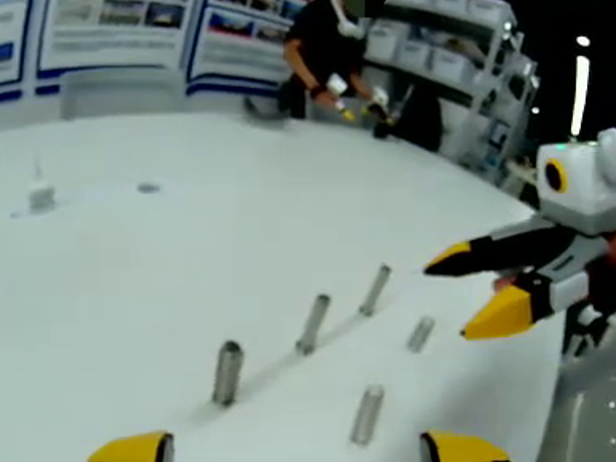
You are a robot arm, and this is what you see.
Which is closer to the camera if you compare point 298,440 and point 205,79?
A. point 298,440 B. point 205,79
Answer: A.
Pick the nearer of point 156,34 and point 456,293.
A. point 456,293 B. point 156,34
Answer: A.
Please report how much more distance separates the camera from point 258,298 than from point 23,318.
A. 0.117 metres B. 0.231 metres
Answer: A.
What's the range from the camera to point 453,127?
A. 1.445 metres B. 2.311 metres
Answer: B.
